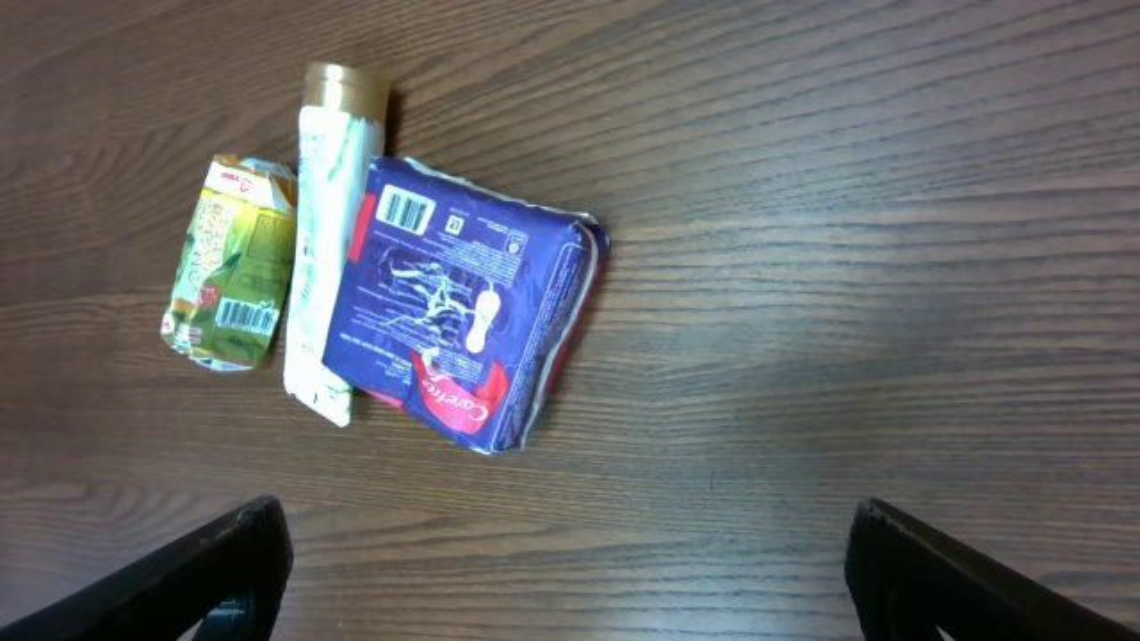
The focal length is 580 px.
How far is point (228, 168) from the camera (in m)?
0.37
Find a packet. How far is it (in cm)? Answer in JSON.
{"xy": [236, 266], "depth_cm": 36.2}
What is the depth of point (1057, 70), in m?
0.24
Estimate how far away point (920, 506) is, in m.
0.26
